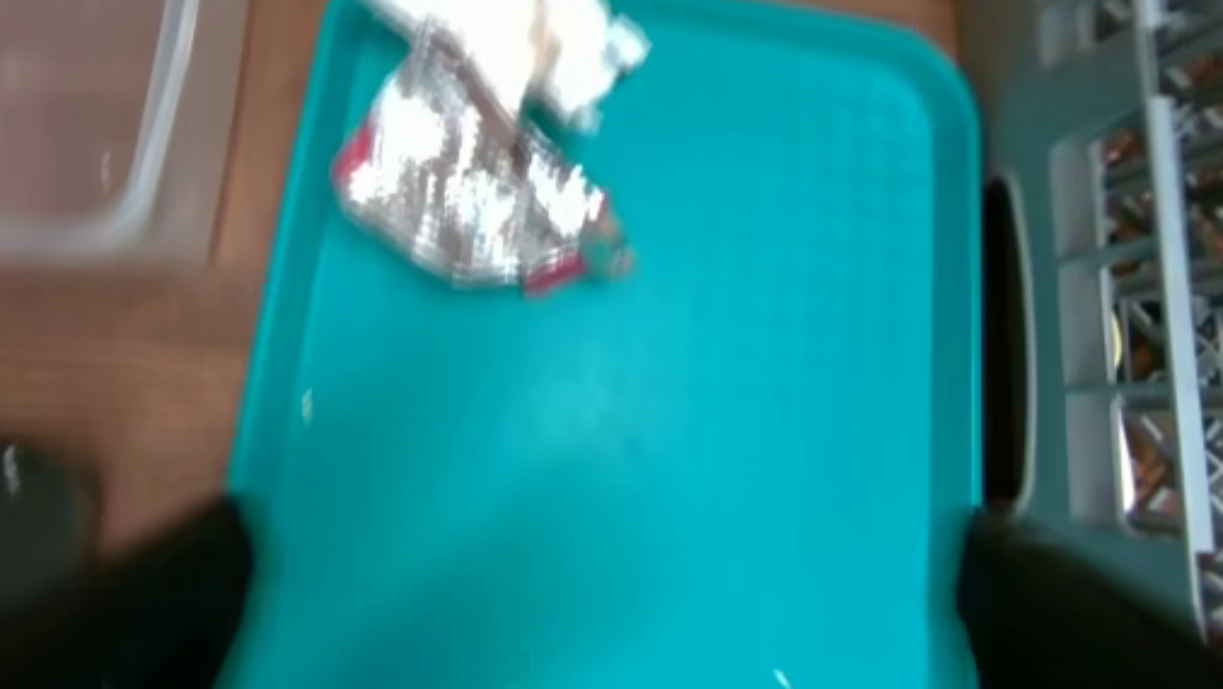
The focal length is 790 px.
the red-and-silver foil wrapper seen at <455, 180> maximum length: 10.3 cm
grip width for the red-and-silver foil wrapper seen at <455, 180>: 6.8 cm
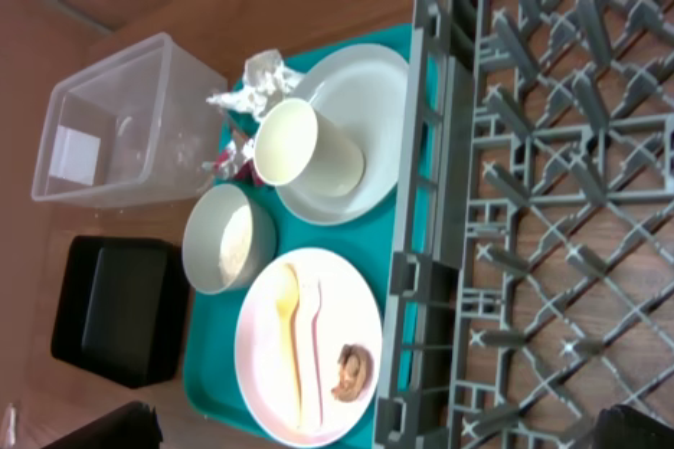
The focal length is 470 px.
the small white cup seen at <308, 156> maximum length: 9.9 cm
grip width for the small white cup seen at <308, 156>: 6.8 cm
